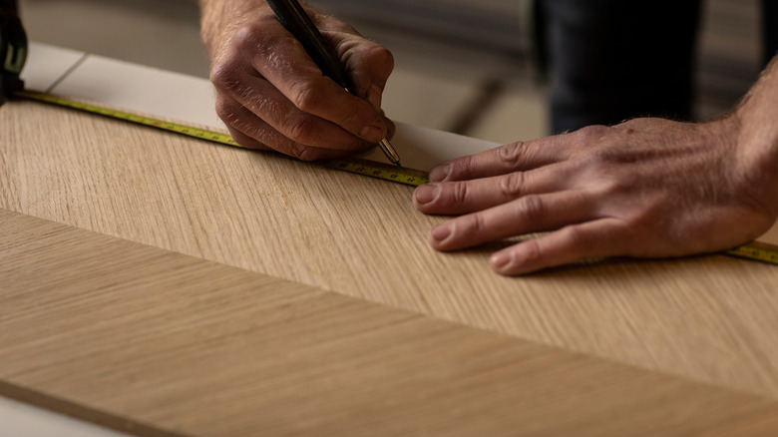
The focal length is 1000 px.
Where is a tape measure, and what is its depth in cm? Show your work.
Position in the image: (345, 163)
Edge pixels: (22, 91), (776, 258)
Apparent size = √((776 - 22)² + (258 - 91)²) = 772 px
Actual size ≈ 43.0 cm
Distance = focal length × actual size / apparent size = 1000 × 43.0 / 772 = 55.7 cm
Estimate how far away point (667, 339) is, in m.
0.46
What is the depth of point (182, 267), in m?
0.49
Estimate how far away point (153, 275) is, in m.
0.49
